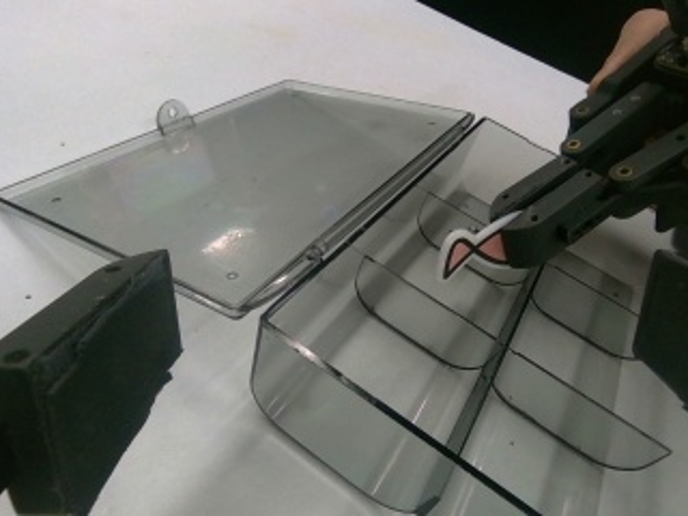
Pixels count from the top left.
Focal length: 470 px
Let me check the distance from the spot at pixel (392, 392) to the spot at pixel (489, 370). [cm]
=> 3.4
Say whether the spot at pixel (342, 486) sits closer to the lens than the spot at pixel (637, 145) does. Answer yes or no.
=> yes
Distance, the spot at pixel (637, 145) to the spot at pixel (431, 321)? [cm]
=> 10.9
Give me the range from the camera to the spot at pixel (392, 392). [cm]
=> 16.3
The spot at pixel (54, 76) is how far from the camera? [cm]
=> 24.8
The spot at pixel (431, 321) closer than 10 cm to the lens? Answer yes or no.
=> no
